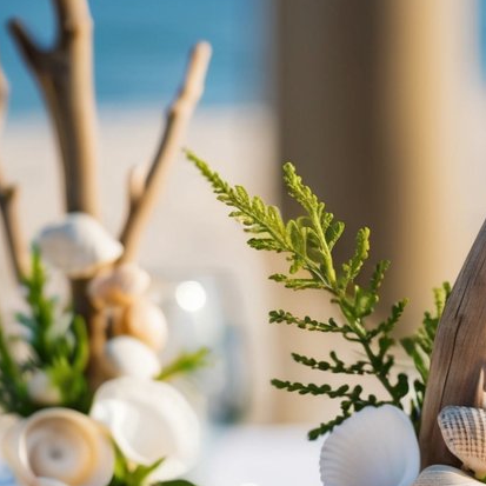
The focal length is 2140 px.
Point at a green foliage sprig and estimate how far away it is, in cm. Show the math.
Pixel: (344, 300)
Opposite edges: (192, 154), (415, 417)
Size in the image = sqrt((415 - 192)^2 + (417 - 154)^2) = 345 px
Actual size: about 16.5 cm
Distance = focal length * actual size / size in the image = 2140 * 16.5 / 345 = 102.3 cm
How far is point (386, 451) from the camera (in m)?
0.994
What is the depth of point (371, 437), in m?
0.994
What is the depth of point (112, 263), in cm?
118.6
